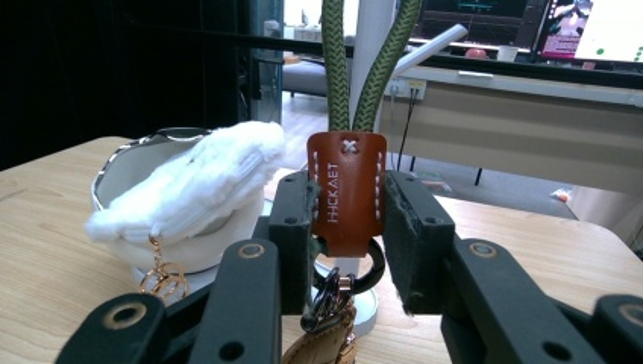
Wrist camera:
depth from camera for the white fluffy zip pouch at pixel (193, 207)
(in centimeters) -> Around 20.2 cm
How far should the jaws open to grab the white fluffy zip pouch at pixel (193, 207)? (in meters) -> Around 0.115 m
